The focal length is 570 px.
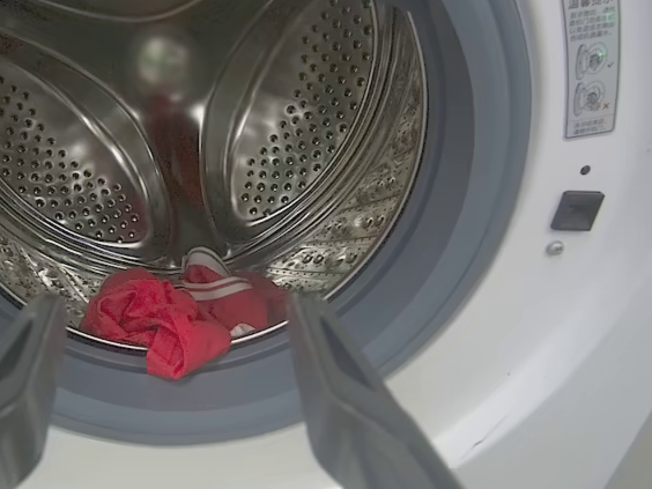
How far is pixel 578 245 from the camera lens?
0.355 meters

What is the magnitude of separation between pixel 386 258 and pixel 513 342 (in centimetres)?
9.1

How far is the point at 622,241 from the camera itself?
352 mm

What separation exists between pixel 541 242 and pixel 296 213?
0.411 metres

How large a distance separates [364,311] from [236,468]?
138 mm

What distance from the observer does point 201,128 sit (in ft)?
2.129

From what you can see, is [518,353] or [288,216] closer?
[518,353]

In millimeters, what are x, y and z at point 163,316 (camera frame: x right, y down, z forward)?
(-119, 53, 408)

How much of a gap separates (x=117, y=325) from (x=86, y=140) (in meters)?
0.298

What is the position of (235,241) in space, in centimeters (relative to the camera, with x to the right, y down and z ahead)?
(-11.6, -0.5, 72.9)

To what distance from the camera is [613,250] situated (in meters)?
0.355

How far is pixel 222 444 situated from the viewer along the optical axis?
0.368m

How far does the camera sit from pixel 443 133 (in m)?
0.356

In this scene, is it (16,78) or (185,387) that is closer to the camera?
(185,387)

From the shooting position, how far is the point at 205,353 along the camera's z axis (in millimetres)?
396

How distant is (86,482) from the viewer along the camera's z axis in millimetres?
353

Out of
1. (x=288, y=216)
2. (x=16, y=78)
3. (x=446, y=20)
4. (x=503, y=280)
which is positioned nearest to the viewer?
(x=446, y=20)

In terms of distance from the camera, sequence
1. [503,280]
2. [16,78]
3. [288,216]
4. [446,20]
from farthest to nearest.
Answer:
[288,216], [16,78], [503,280], [446,20]

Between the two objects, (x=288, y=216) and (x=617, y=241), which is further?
(x=288, y=216)

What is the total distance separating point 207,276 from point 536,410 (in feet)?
0.942

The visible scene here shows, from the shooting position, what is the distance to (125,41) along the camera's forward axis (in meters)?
0.574

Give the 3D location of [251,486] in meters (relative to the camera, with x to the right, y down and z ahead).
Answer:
(-0.051, 0.169, 0.390)

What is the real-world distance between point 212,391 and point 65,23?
0.412 metres
